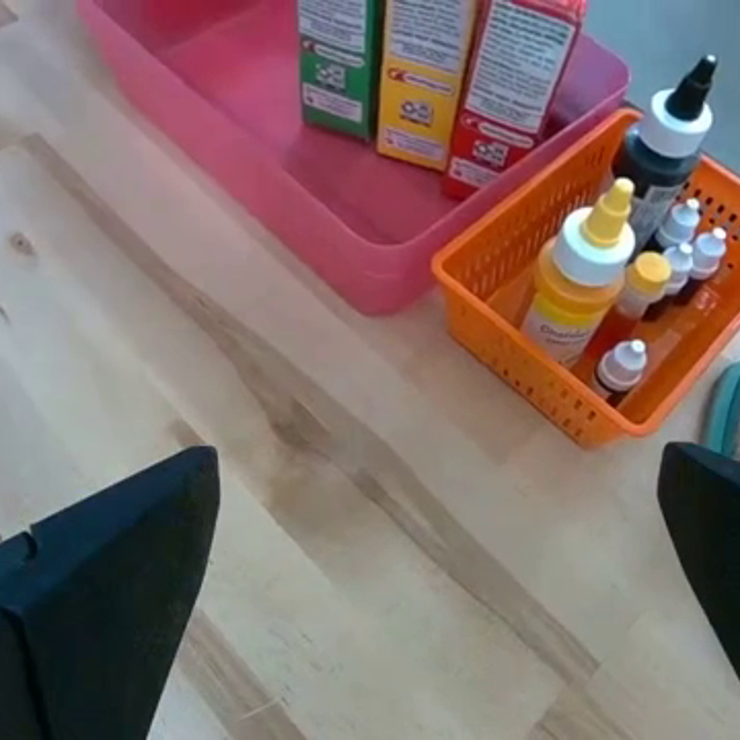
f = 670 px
how far ahead along the gripper direction is the orange basket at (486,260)
I need it in centimetres. Leave out the unit.
21.9
Tell me if the tool tip is pointed at the orange basket with no more than 2 centimetres of miss. Answer yes or no.
No
